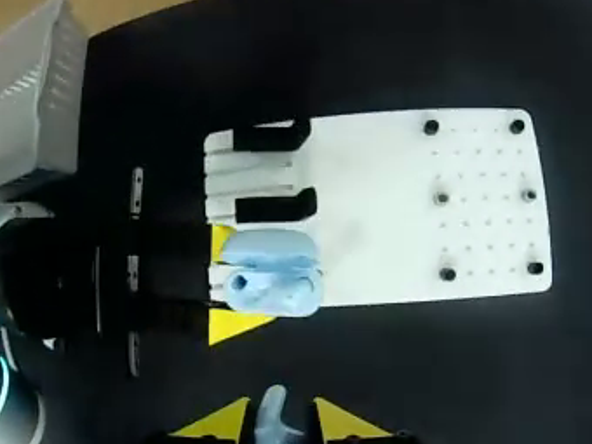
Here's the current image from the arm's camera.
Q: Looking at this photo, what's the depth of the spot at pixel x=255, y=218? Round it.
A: About 11 inches
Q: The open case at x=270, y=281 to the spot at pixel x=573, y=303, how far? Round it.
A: About 11 inches
